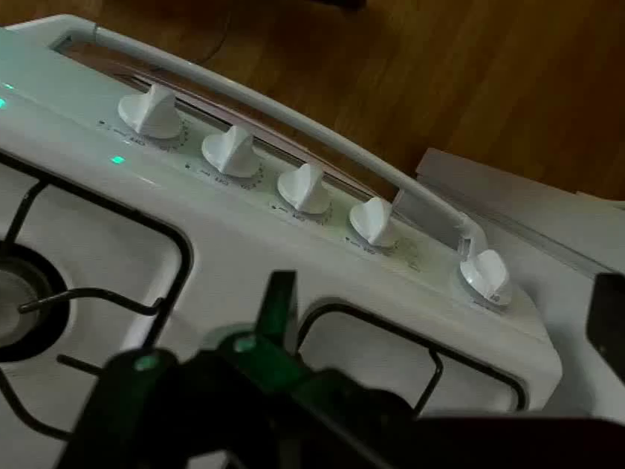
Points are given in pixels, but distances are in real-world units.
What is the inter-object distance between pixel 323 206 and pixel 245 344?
37.0 centimetres

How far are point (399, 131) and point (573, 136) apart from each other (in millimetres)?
502

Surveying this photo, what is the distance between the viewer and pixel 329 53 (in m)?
1.36

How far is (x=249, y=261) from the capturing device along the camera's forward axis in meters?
0.43

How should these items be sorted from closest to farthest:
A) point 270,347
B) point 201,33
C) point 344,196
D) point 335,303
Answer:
1. point 270,347
2. point 335,303
3. point 344,196
4. point 201,33

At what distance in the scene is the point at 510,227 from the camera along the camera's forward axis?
86.6cm

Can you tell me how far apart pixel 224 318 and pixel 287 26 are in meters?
1.06

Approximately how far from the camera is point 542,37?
4.617 feet

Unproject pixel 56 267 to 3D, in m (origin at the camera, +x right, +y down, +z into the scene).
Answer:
(-0.190, 0.024, 0.414)

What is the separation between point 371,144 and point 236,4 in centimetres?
47.0

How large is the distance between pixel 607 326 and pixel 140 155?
14.29 inches

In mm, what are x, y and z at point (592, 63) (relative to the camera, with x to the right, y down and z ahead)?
(758, -463, 1442)

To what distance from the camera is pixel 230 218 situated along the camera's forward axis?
1.390 ft

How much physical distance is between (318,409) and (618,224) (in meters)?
0.67

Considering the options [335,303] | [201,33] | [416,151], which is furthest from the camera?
[416,151]

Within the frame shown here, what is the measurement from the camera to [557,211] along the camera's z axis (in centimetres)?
77.4

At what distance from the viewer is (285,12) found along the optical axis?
1324mm

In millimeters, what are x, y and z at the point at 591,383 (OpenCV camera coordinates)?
(299, 160, 573)

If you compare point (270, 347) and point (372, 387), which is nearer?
point (270, 347)

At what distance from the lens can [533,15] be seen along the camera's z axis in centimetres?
139.0

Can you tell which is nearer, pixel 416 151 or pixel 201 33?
pixel 201 33

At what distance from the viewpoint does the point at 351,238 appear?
0.48m

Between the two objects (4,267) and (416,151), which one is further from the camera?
(416,151)
